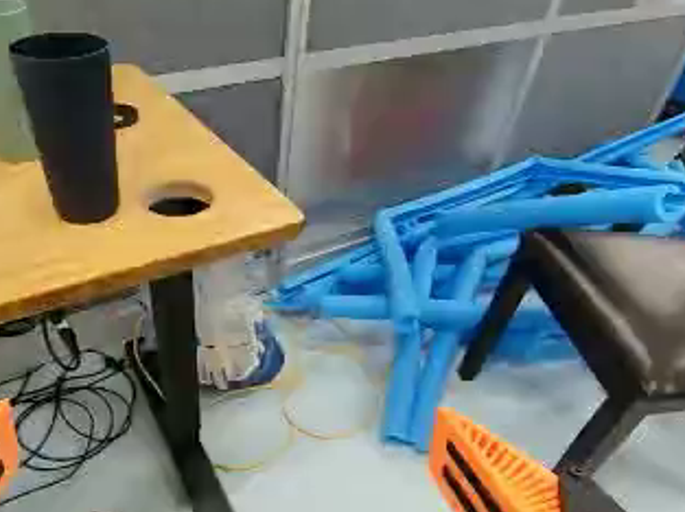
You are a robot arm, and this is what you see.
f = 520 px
closest between the spot at (x=303, y=62) and the spot at (x=95, y=241)	The spot at (x=95, y=241).
closest between the dark chair at (x=657, y=307) and the wooden table at (x=3, y=270)	The wooden table.
closest between the spot at (x=454, y=346) and the black cup at (x=71, y=128)	The black cup at (x=71, y=128).
